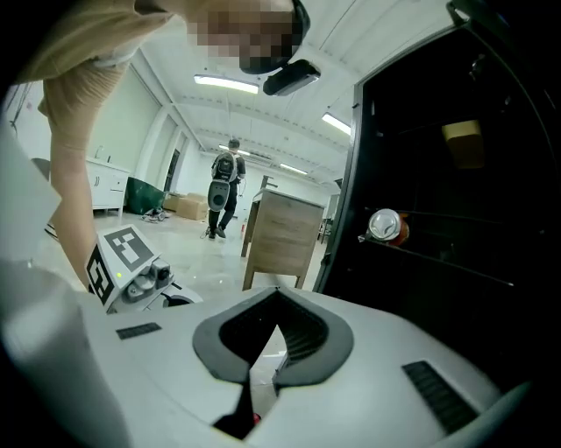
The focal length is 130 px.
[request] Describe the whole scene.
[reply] A wide-angle view over a pale gripper shows a bright white room with a glossy floor and lit ceiling lights. Someone leans in close at the upper left, and another person stands farther back near some cardboard boxes. A wooden piece of furniture is in the middle, and a dark compartment holding a few items is on the right.
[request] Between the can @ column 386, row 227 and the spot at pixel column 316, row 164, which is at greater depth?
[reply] the spot at pixel column 316, row 164
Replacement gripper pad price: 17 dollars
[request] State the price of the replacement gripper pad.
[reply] 17 dollars
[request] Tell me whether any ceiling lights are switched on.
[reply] Yes, there are lit lights on the ceiling.
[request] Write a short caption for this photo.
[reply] Gripper's view of a bright workroom
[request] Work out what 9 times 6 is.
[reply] 9 times 6 is 54.
